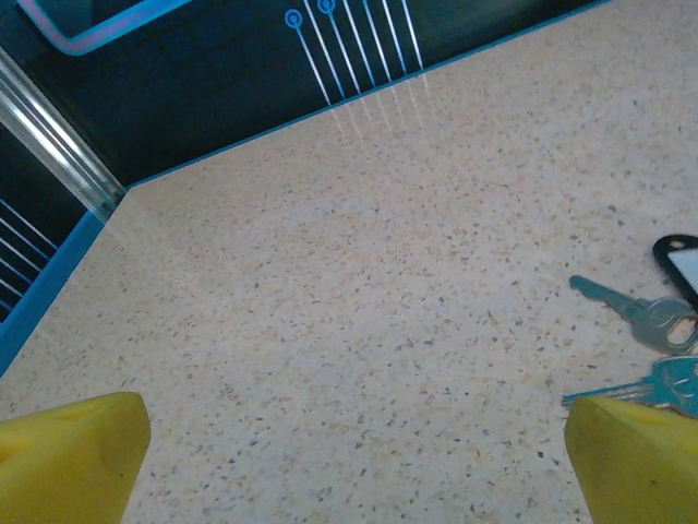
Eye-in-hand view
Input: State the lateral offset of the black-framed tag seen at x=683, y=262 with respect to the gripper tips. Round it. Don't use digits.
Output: Right fourteen centimetres
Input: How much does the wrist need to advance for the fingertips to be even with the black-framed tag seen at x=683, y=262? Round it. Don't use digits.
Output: Nine centimetres
